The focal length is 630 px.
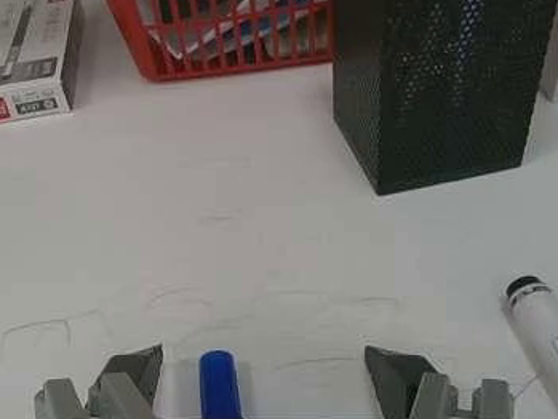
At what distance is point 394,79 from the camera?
258mm

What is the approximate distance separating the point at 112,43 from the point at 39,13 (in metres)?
0.058

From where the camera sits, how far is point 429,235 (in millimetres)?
275

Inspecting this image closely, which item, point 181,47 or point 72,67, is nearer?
point 181,47

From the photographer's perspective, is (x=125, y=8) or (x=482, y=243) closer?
(x=482, y=243)

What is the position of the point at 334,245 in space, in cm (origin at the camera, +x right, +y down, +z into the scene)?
(2.4, 1.6, 27.5)

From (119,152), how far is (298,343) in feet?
0.535

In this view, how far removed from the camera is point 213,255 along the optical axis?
27.6 centimetres

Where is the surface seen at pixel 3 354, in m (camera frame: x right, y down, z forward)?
(-0.110, 0.058, 0.242)

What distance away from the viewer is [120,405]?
0.448ft

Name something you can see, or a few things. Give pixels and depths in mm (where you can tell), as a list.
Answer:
- blue pen [218,384]: 209 mm
- small white box [29,55]: 392 mm
- black mesh pen holder [450,37]

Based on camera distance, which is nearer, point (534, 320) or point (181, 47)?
point (534, 320)

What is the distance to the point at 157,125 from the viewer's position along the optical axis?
0.359 metres

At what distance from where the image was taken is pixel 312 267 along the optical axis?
26.6cm

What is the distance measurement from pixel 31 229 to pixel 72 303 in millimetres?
59

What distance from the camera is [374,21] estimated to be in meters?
0.251

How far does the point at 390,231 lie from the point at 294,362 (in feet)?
0.263

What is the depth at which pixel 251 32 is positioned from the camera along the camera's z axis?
0.377 meters
